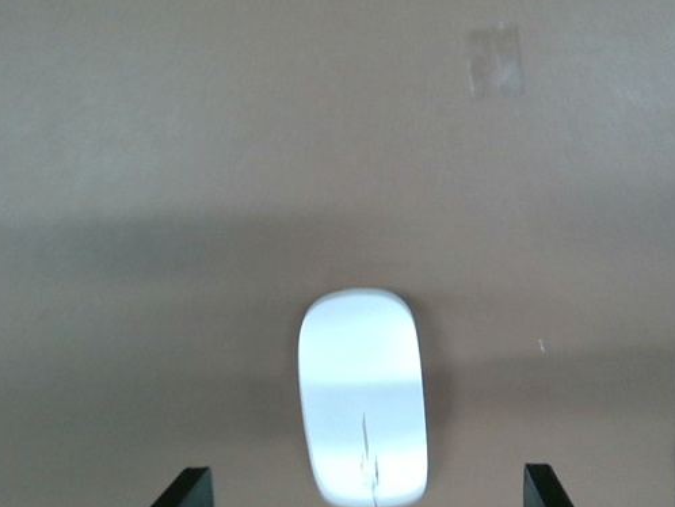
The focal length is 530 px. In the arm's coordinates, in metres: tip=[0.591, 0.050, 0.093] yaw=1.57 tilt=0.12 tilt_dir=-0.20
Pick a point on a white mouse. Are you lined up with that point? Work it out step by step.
White mouse: at (359, 358)
Spot straight below the gripper: (387, 364)
Error right in the image ≈ -0.013 m
Error up in the image ≈ 0.004 m
Image right, in the arm's axes = (cos(yaw), sin(yaw)) = (cos(1.57), sin(1.57)) = (0.001, 1.000)
Image up, in the arm's axes = (-sin(yaw), cos(yaw)) = (-1.000, 0.001)
Move = error right × image right + error up × image up = -0.013 × (0.001, 1.000) + 0.004 × (-1.000, 0.001) = (-0.004, -0.013) m
Target = tip + move = (0.591, 0.050) + (-0.004, -0.013) = (0.587, 0.037) m
Length of the move = √((-0.004)² + (-0.013)²) = 0.014 m
Lined up (within 0.02 m)? 0.014 < 0.02, so yes
